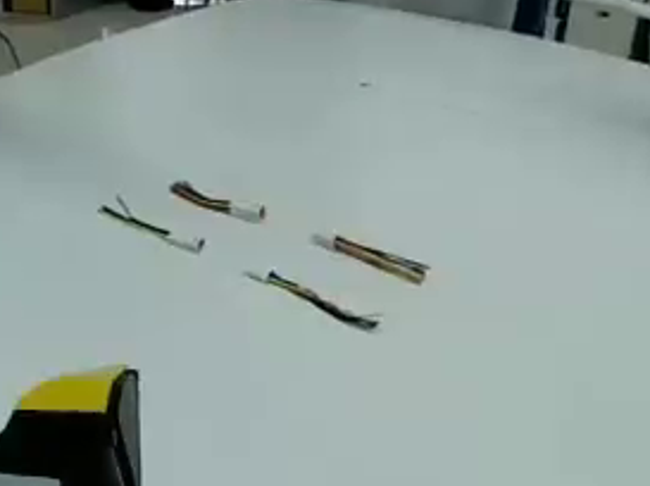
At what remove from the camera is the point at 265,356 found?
0.875 ft

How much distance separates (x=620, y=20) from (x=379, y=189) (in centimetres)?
273.9

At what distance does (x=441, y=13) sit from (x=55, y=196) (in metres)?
1.037

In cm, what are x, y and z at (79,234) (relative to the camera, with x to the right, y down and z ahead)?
(-18.1, 0.1, 33.9)

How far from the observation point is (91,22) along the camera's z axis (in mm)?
3861

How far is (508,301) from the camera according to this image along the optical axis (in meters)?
0.303

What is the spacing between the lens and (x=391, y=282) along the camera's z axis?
0.319 metres

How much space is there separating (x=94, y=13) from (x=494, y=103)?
15.604 feet

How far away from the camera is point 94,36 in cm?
345.2

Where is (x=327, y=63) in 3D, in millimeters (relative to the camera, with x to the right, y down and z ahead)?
(-1, -261, 702)

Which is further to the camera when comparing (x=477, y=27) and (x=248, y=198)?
(x=477, y=27)

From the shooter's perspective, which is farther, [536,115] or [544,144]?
[536,115]

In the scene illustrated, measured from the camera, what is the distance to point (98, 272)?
30.9cm

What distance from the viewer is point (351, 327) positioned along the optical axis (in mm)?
285

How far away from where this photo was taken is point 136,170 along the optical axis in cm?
41.8

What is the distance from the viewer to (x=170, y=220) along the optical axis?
1.184 ft

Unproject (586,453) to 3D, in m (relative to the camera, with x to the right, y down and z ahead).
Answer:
(0.122, 0.110, 0.209)

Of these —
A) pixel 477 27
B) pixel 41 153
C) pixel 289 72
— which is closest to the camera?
pixel 41 153

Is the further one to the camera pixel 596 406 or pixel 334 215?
pixel 334 215

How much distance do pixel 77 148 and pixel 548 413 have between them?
17.57 inches

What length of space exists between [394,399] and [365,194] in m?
0.199

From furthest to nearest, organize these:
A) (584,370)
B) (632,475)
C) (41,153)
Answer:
1. (41,153)
2. (584,370)
3. (632,475)

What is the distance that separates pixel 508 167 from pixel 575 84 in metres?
0.395
